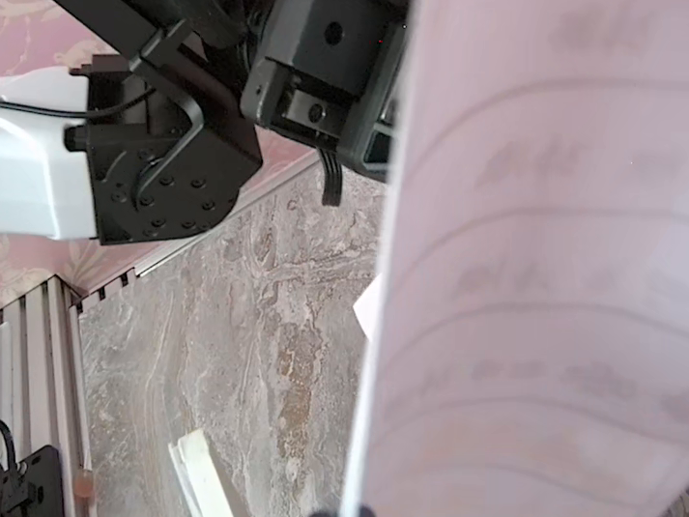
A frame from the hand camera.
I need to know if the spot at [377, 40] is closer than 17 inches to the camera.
Yep.

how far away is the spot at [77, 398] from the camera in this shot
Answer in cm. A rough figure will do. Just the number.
67

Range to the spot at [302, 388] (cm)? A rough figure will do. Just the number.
58

